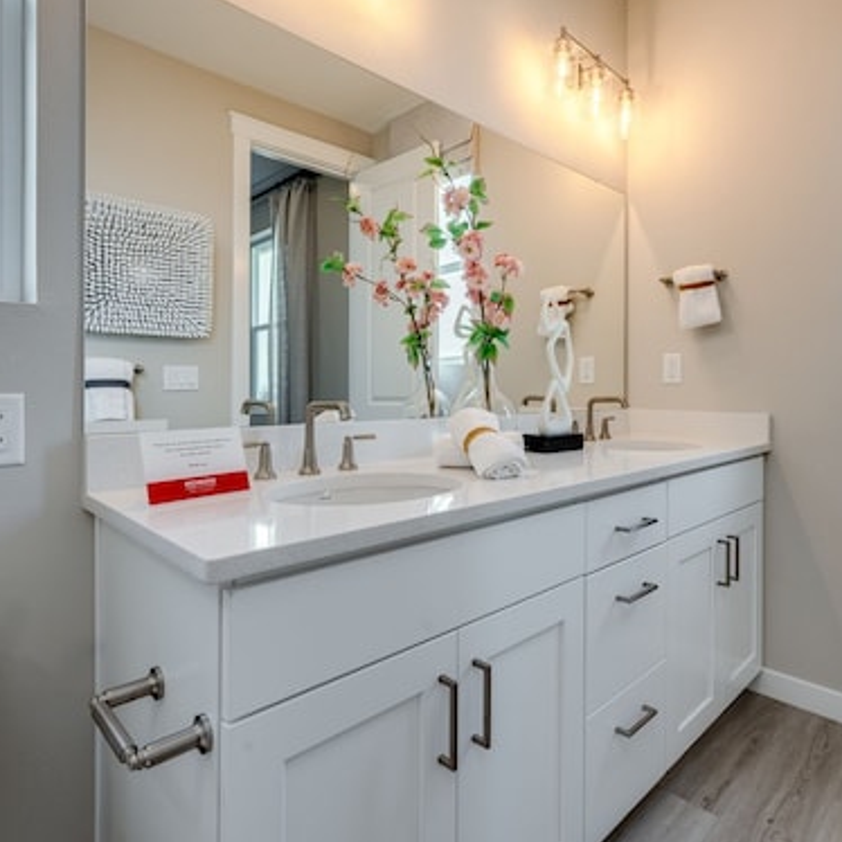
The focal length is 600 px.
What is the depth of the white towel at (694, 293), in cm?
210.7
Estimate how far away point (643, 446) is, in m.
2.109
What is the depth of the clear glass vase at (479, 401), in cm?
180.6
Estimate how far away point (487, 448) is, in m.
1.292
